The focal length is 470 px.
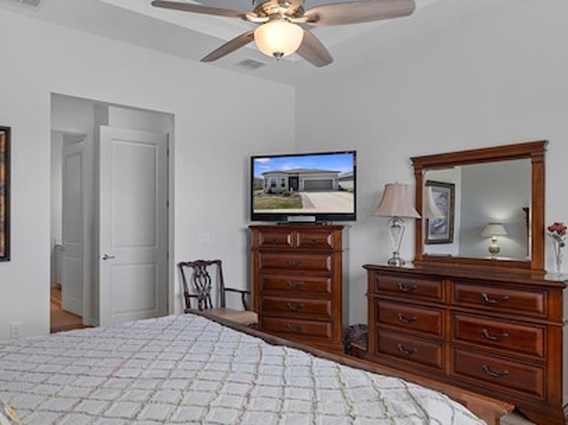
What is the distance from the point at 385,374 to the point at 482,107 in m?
2.72

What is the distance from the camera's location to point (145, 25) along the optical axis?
3.65 m

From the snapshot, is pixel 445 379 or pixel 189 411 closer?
pixel 189 411

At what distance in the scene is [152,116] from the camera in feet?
17.4

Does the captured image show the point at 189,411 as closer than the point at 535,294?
Yes

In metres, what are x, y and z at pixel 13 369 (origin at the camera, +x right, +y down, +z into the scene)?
(-1.11, 0.65, 1.84)

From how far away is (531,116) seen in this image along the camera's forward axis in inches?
143

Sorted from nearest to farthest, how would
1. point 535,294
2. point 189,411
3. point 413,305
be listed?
point 189,411 → point 535,294 → point 413,305

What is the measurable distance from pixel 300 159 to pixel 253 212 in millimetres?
718

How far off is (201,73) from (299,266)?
6.94 ft

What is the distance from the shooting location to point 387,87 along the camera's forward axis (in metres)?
4.57

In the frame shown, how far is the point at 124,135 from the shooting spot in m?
4.88

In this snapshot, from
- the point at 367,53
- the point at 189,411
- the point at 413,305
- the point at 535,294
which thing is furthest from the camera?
the point at 367,53

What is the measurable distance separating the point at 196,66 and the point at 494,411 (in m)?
3.85

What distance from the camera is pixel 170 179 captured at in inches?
177

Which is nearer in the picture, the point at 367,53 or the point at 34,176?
the point at 34,176

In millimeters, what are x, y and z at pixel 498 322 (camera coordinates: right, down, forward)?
(1418, 734, 3295)

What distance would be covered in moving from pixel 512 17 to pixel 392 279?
2.18 m

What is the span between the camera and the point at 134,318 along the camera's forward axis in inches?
194

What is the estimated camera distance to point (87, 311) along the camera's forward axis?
5.17 meters

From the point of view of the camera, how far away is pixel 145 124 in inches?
207

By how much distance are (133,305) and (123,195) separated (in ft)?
3.86

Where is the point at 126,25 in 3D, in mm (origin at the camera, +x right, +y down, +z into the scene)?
(-1258, -1488, 3649)
